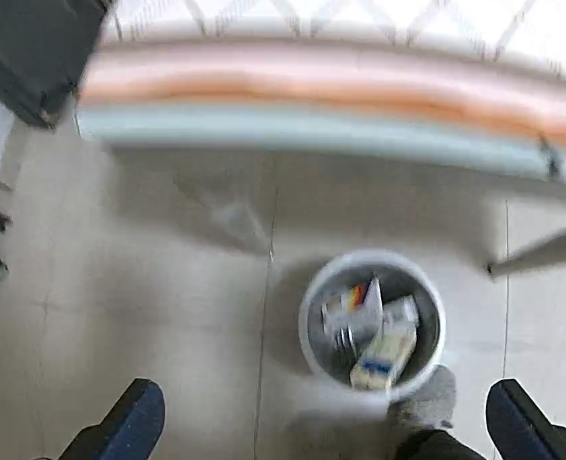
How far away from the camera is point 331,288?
723mm

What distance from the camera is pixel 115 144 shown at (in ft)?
0.885

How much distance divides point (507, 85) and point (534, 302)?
2.888 ft

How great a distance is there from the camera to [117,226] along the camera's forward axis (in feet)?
3.271

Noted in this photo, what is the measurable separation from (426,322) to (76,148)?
3.305 ft

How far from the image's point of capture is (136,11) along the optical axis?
0.281 m

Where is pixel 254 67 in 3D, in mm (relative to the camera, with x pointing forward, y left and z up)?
(259, 20, 107)

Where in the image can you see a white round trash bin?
[313,346]

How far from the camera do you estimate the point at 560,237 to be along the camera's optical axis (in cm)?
59.2

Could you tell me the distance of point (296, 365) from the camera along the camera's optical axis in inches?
35.29

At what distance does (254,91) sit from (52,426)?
1.016 metres

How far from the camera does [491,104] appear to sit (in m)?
0.249

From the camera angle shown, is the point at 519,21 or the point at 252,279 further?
the point at 252,279

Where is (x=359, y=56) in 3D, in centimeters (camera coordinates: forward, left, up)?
(26.0, -4.9, 11.8)

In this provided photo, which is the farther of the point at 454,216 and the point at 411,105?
the point at 454,216

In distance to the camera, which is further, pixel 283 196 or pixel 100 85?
pixel 283 196

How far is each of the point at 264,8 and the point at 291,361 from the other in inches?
30.54

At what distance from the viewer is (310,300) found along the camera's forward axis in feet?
2.238
